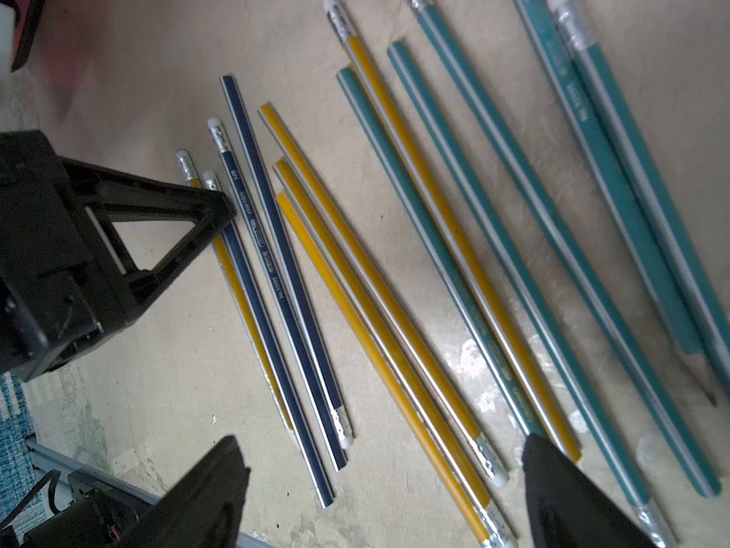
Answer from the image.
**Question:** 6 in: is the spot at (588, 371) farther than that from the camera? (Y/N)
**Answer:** N.

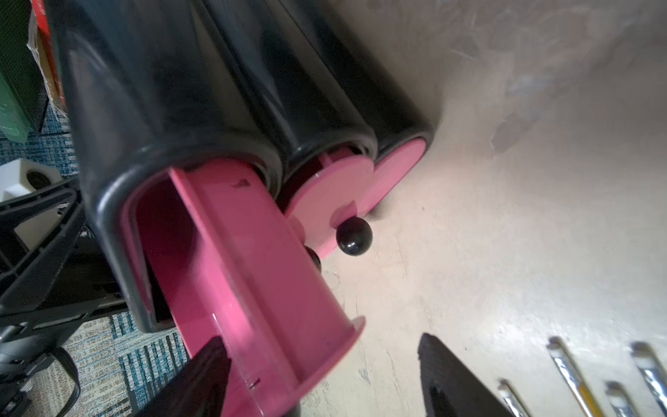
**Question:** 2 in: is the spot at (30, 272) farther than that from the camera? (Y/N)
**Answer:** Y.

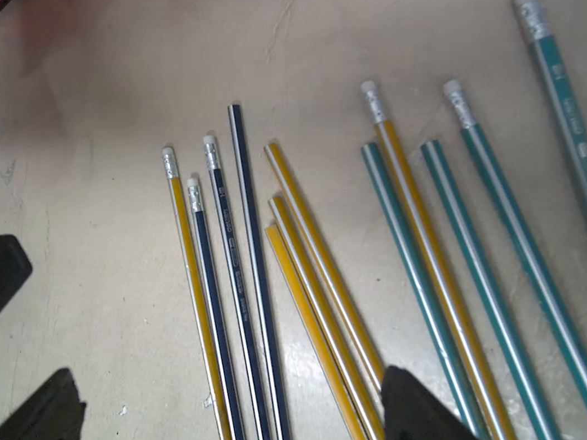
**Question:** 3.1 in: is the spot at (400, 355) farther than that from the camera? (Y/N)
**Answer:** Y.

